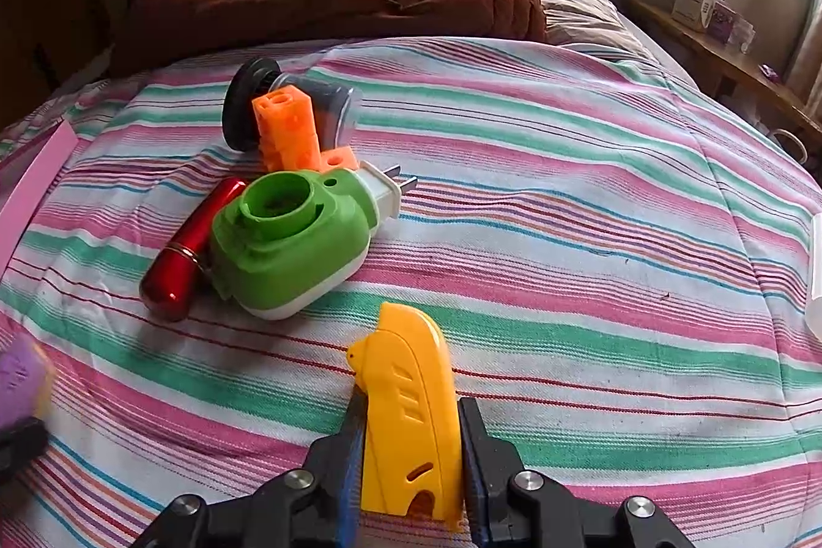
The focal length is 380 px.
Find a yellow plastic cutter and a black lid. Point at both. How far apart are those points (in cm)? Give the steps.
Yellow plastic cutter: pixel (408, 419), depth ≈ 10.2 cm
Black lid: pixel (241, 105), depth ≈ 16.0 cm
Difference across the image ≈ 16.2 cm
Depth difference = 16.0 − 10.2 = 5.8 cm
Straight-line distance = √(difference across the image² + depth difference²) = √(16.2² + 5.8²) = 17.2 cm
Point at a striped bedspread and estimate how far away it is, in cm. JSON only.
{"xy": [536, 200], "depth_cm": 18.0}
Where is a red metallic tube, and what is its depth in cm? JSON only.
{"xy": [190, 249], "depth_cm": 13.3}
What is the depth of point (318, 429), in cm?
12.1
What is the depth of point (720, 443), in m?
0.114
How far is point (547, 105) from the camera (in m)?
0.235
